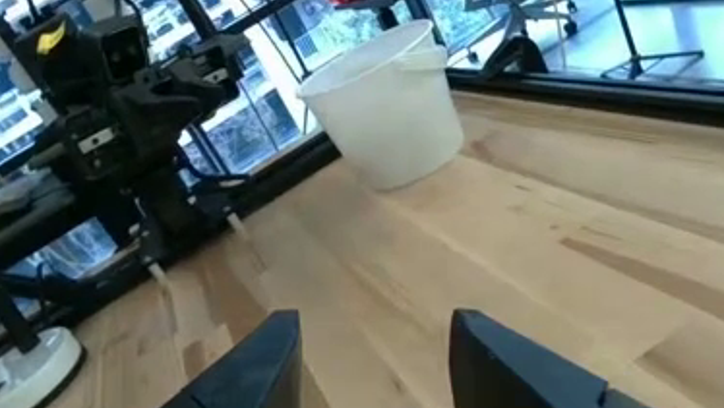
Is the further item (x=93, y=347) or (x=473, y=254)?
(x=93, y=347)

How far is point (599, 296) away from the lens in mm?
353

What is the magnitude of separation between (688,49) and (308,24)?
6.003ft

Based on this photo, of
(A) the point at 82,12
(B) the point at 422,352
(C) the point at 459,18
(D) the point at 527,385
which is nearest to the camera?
(D) the point at 527,385

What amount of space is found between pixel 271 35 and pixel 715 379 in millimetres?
3292

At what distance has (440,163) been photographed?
0.607 m

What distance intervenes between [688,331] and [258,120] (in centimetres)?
321.0

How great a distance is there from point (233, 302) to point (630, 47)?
3.004 meters

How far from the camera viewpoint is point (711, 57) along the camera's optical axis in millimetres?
2721

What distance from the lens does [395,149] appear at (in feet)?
1.930

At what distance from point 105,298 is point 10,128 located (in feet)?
9.976

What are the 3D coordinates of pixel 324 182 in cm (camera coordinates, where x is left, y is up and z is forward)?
(4.4, 2.4, 72.7)

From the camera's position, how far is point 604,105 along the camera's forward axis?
0.542 meters

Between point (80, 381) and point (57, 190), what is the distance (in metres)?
0.695

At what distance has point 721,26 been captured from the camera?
2932 mm

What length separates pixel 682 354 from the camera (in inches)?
11.60

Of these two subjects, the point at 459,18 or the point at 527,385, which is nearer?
the point at 527,385

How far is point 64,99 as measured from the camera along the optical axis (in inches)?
23.05

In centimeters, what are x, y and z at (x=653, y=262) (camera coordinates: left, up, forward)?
(-16.1, -3.3, 35.8)

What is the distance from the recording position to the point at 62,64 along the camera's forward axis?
0.576 m

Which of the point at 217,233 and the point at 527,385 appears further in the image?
the point at 217,233

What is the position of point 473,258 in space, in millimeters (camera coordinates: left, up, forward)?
(-77, -38, 447)

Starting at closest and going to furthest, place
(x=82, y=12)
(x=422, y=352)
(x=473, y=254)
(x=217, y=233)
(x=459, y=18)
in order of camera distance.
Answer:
(x=422, y=352) → (x=473, y=254) → (x=82, y=12) → (x=217, y=233) → (x=459, y=18)
